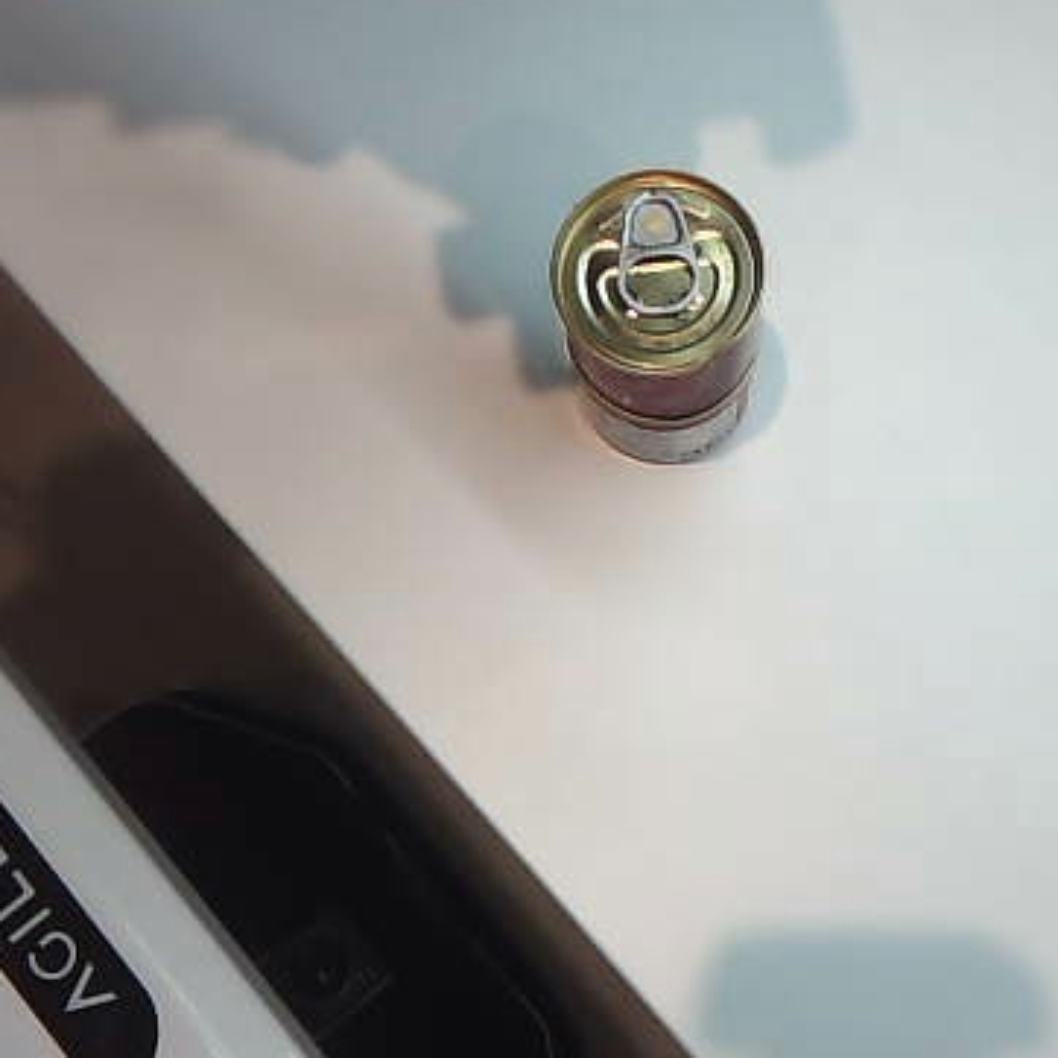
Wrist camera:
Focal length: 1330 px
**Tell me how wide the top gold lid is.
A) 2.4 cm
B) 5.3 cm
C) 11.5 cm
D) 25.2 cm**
B

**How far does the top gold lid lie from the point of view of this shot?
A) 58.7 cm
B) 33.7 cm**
B

